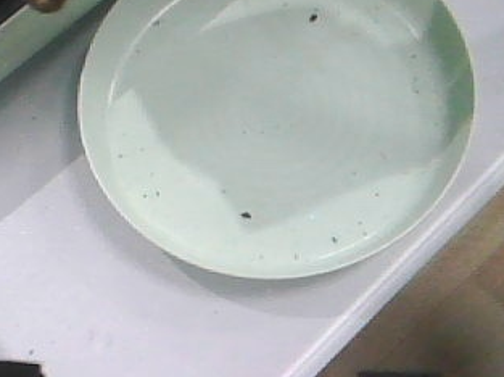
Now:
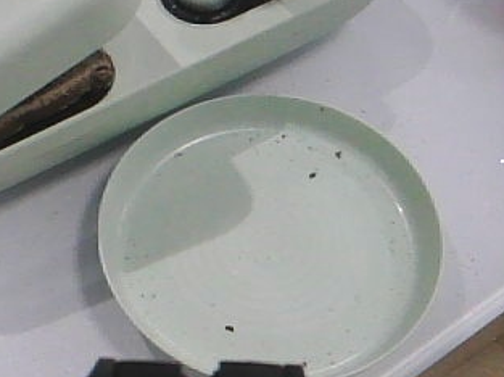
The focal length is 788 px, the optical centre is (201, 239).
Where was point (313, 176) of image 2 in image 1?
[314, 18]
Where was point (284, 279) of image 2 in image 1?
[298, 147]
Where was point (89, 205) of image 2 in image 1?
[68, 102]
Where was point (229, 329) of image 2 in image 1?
[246, 216]
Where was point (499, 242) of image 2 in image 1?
out of view
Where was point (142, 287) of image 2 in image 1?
[142, 186]
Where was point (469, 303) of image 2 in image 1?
out of view
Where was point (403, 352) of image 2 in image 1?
[442, 206]
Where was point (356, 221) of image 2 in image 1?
[371, 63]
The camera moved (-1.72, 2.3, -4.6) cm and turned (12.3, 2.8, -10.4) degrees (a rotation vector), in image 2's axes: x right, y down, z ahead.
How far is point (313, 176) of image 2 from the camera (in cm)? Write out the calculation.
Same point in image 1: (314, 18)
Lens distortion: small
Without the rotation = (314, 18) rotated by (-12.3, -2.8, 10.4) degrees = (293, 212)
Shift in y = 212 − 176 = 36 px
Pixels from centre = 212 − 239 = -27 px
Depth = (focal length × move down − pixels from centre × move ahead) / shift = (788 × 2.3 − (-27) × (-4.6)) / 36 = (1812.4 − 124.2) / 36 = 1688.2 / 36 = 46.9 cm
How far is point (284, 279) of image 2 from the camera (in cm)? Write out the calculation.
Same point in image 1: (298, 147)
Lens distortion: small
Without the rotation = (298, 147) rotated by (-12.3, -2.8, 10.4) degrees = (259, 331)
Shift in y = 331 − 279 = 52 px
Pixels from centre = 331 − 239 = 92 px
Depth = (focal length × move down − pixels from centre × move ahead) / shift = (788 × 2.3 − 92 × (-4.6)) / 52 = (1812.4 − (-423.2)) / 52 = 2235.6 / 52 = 43.0 cm
